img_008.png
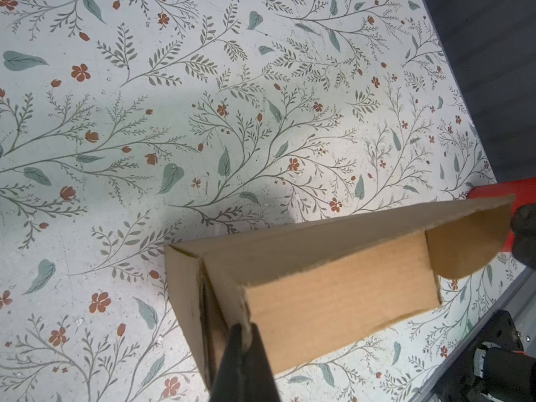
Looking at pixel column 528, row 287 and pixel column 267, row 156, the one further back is pixel column 528, row 287.
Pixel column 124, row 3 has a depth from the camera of 256 mm.
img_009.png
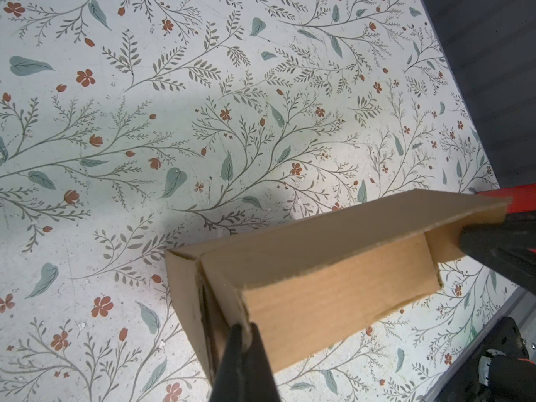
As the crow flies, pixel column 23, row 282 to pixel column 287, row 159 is 278 mm.
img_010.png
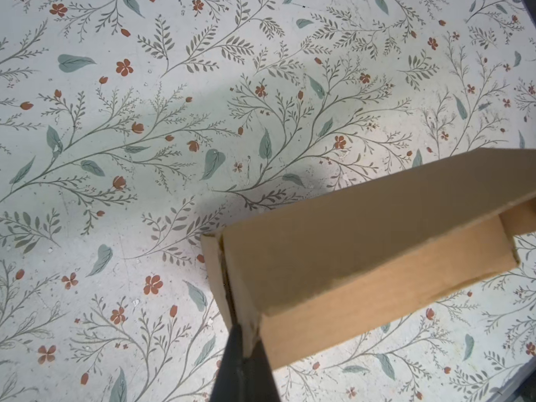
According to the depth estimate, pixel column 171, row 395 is 225 mm from the camera.
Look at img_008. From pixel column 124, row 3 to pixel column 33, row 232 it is 233 mm.
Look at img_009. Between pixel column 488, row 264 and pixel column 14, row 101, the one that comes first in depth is pixel column 488, row 264.
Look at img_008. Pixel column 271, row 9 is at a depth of 345 mm.
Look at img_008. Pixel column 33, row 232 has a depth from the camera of 199 mm.
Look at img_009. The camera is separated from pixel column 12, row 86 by 204 mm.
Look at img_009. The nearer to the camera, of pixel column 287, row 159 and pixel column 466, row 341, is pixel column 287, row 159.
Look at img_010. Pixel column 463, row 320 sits 329 mm from the camera.
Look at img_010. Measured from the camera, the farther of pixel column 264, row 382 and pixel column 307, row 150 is pixel column 307, row 150.
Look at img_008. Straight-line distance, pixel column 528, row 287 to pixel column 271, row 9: 622 mm.
